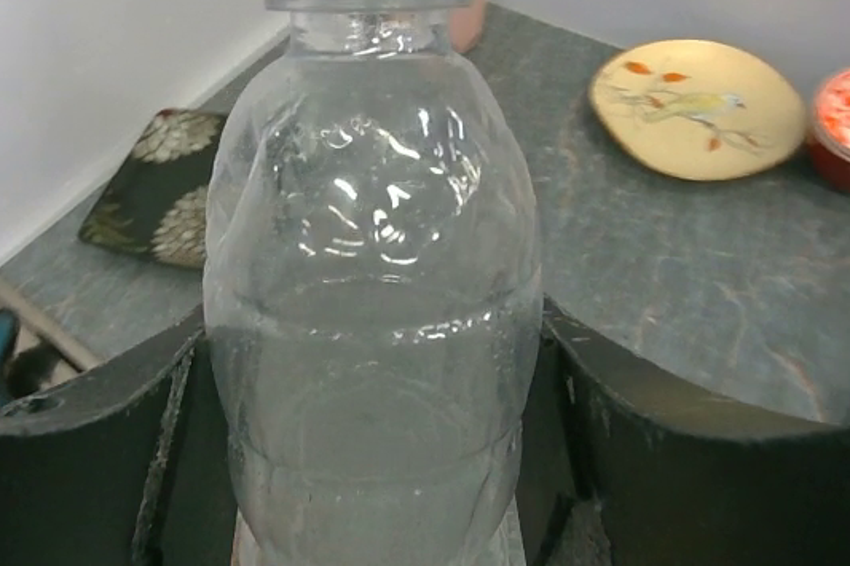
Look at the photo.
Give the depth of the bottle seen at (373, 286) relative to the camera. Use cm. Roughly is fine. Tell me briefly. The bottle seen at (373, 286) lies at roughly 8cm from the camera.
